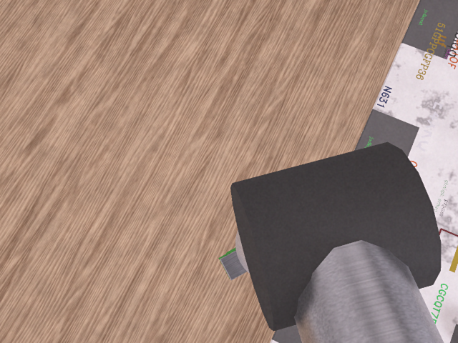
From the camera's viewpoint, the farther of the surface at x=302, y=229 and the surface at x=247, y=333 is the surface at x=247, y=333.
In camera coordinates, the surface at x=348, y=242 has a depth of 0.28 m.
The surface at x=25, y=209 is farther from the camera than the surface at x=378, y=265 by 1.53 m.
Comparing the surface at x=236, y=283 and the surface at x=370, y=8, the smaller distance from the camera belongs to the surface at x=236, y=283.
